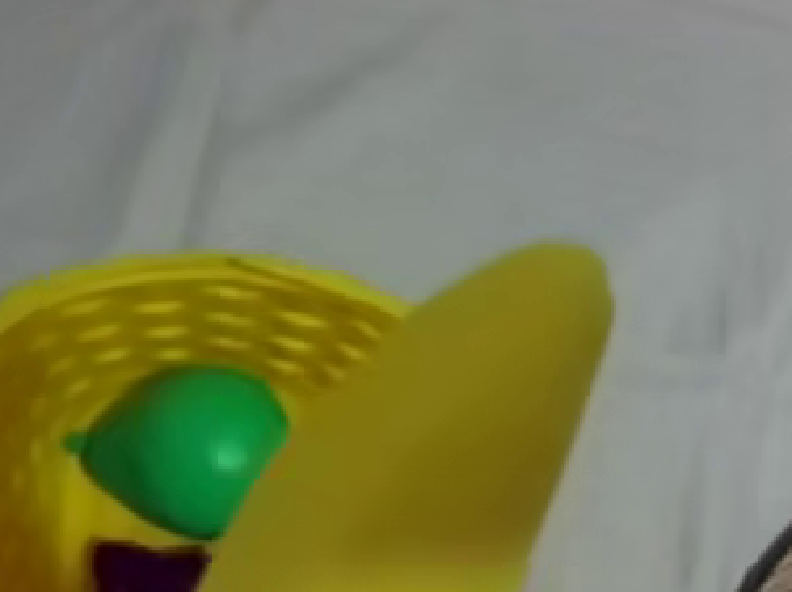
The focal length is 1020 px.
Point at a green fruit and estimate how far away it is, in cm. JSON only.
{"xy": [177, 449], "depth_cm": 39.1}
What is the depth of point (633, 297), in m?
0.452
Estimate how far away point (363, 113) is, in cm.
47.8
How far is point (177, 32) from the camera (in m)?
0.495
